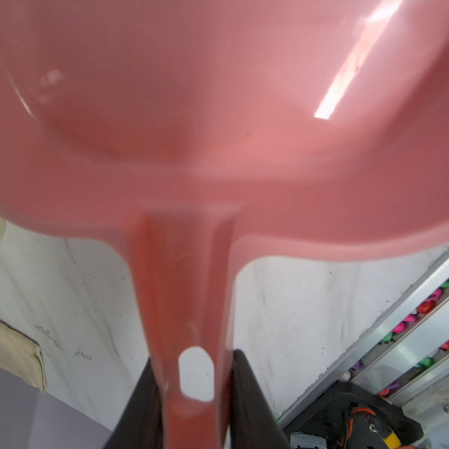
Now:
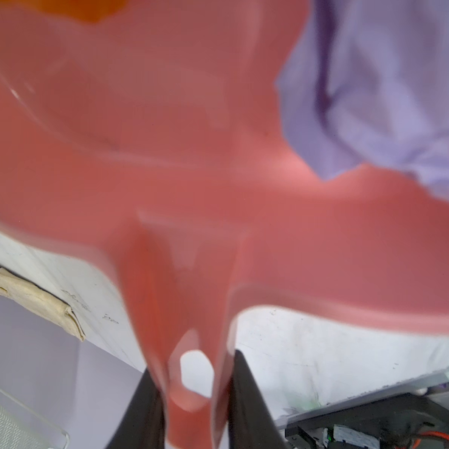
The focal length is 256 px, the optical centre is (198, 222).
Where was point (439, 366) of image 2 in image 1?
[348, 343]
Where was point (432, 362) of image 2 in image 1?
[343, 340]
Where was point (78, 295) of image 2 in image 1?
[53, 329]
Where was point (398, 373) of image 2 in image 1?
[326, 359]
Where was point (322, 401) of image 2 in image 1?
[279, 410]
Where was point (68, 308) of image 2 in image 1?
[37, 348]
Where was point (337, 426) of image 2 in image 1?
[292, 434]
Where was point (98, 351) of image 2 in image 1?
[58, 406]
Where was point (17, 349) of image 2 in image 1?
out of view
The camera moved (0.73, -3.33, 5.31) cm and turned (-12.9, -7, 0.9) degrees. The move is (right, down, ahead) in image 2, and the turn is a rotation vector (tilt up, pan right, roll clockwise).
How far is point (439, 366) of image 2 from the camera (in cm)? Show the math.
Match in image 1: (348, 343)
Lens distortion: small, but non-square pixels can throw off triangulation
Depth by eye ≈ 14.0 cm
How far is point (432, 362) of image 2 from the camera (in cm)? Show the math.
Match in image 1: (343, 340)
Lens distortion: small, but non-square pixels can throw off triangulation
Depth by eye ≈ 14.0 cm
